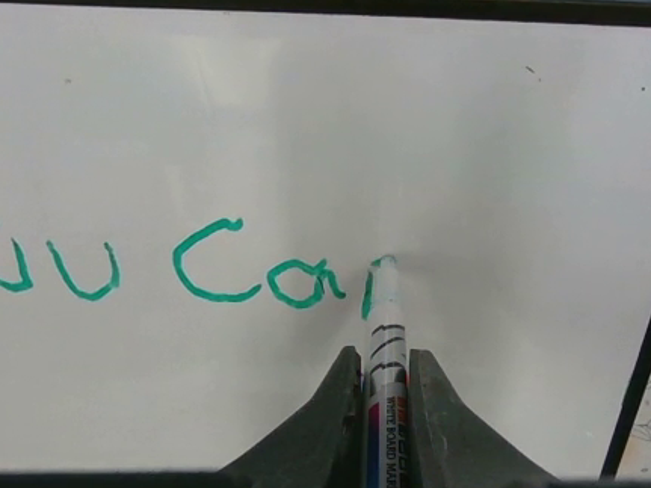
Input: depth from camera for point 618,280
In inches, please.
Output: About 7.3 in from the camera.
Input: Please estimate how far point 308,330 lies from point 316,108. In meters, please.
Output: Straight line: 0.074 m.
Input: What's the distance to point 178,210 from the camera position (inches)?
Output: 7.6 in from the camera.
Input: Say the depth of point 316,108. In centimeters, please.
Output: 17.2 cm from the camera.
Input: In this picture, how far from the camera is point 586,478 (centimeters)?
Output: Approximately 23.3 cm.
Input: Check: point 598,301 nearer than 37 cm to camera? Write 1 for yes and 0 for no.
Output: 1
